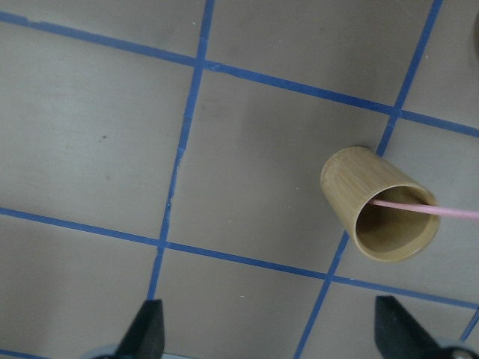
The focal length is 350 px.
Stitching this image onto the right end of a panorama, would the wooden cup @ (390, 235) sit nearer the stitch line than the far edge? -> no
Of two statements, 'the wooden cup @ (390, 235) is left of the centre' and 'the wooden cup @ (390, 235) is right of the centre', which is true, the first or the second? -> the second
